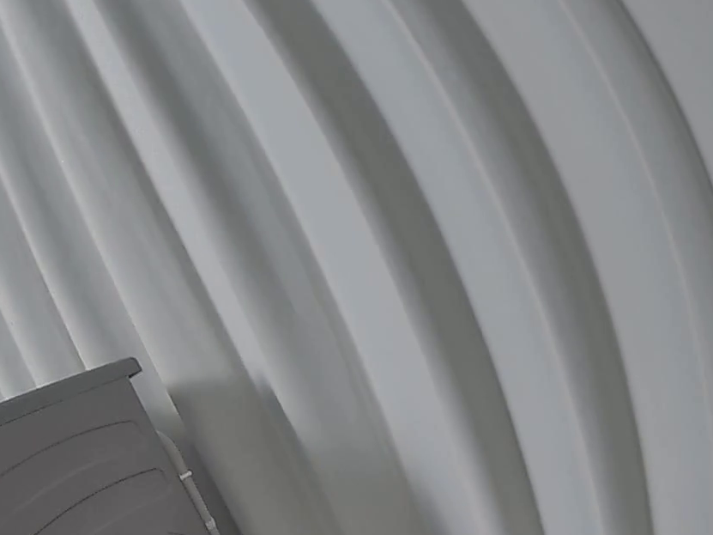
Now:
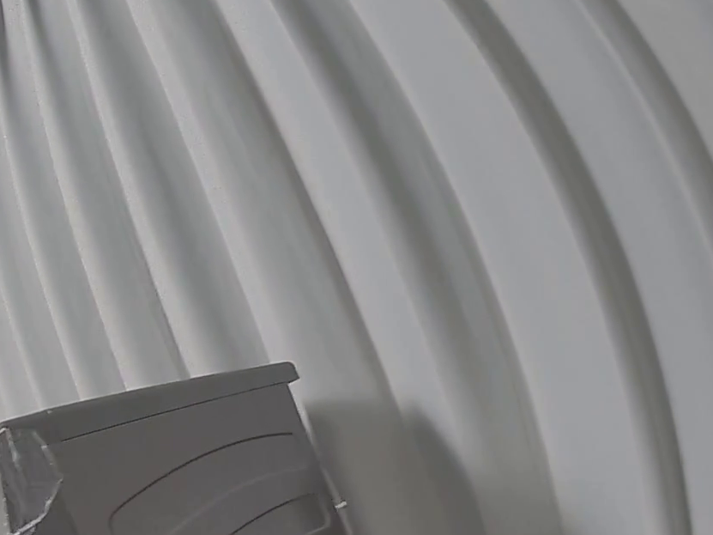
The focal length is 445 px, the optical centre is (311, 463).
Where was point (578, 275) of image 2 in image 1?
[372, 251]
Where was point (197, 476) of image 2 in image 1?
[34, 468]
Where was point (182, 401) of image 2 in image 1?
[27, 409]
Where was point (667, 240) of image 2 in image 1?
[465, 204]
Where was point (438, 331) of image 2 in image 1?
[260, 313]
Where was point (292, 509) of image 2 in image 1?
[129, 484]
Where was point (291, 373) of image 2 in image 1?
[133, 367]
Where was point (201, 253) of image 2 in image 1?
[77, 256]
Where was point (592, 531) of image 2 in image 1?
[429, 483]
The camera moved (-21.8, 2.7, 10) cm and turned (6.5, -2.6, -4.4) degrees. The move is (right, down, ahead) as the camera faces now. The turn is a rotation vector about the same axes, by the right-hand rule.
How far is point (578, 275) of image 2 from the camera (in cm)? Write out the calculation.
Match in image 1: (372, 251)
Lens distortion: too large to triangulate
Depth by eye ≈ 50.2 cm
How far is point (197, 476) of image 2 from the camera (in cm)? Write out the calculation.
Match in image 1: (34, 468)
Lens distortion: too large to triangulate
Depth by eye ≈ 42.0 cm
